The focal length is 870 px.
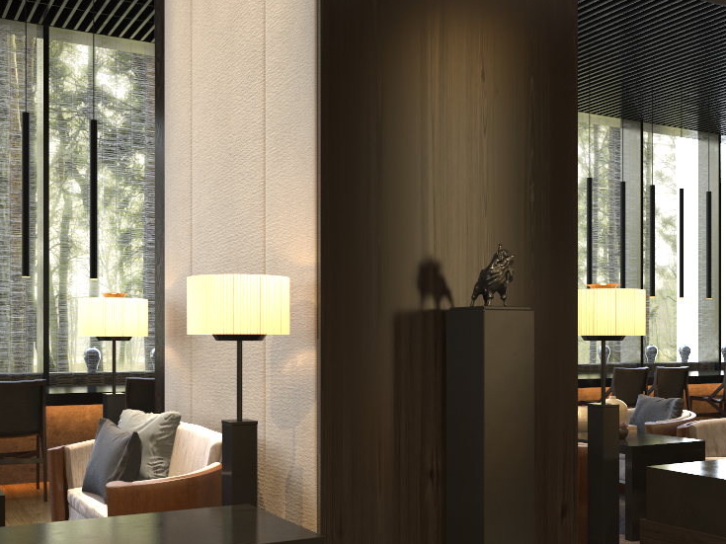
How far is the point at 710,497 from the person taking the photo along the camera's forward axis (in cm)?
364

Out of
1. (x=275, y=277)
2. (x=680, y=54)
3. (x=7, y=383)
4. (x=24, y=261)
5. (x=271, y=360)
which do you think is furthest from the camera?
(x=680, y=54)

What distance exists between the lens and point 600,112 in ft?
36.7

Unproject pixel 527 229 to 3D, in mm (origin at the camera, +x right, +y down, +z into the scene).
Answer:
(693, -176, 3735)

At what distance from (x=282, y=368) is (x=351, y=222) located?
690 millimetres

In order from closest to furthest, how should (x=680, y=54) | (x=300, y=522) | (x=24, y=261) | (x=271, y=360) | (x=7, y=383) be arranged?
(x=300, y=522), (x=271, y=360), (x=7, y=383), (x=24, y=261), (x=680, y=54)

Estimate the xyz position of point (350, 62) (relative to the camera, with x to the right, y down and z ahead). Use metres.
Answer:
(-0.05, -0.78, 3.35)

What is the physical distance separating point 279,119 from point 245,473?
1.46 meters

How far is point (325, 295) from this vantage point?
3.23m

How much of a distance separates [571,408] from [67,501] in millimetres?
2525

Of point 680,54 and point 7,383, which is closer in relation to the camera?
point 7,383

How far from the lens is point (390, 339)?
11.0ft

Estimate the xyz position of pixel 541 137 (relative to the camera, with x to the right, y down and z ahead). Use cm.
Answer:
(76, -57, 380)

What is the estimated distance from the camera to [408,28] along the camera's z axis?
11.5ft

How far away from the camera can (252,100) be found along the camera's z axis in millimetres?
3914

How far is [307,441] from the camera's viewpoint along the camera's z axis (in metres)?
3.33

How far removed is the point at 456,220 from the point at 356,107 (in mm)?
611

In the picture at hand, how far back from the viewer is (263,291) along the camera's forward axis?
3049mm

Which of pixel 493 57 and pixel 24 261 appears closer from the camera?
pixel 493 57

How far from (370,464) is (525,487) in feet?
1.94

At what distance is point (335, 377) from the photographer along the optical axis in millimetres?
3229

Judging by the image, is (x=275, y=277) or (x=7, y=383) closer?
(x=275, y=277)

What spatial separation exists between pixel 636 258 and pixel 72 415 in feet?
25.4
